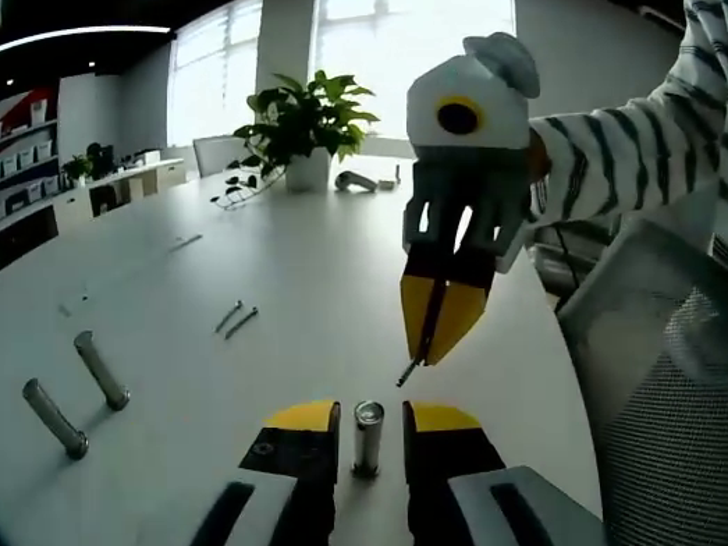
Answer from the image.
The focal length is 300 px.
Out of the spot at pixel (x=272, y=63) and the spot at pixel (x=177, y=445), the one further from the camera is the spot at pixel (x=272, y=63).
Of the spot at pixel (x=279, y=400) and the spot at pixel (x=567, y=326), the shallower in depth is the spot at pixel (x=279, y=400).
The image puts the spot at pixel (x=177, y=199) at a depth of 742 mm.
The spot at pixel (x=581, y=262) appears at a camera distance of 1204 mm.
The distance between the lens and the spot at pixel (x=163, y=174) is 2344 mm.
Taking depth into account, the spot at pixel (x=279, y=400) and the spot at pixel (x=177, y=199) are 802 mm apart.
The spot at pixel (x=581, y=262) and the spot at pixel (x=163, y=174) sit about 3426 mm from each other.
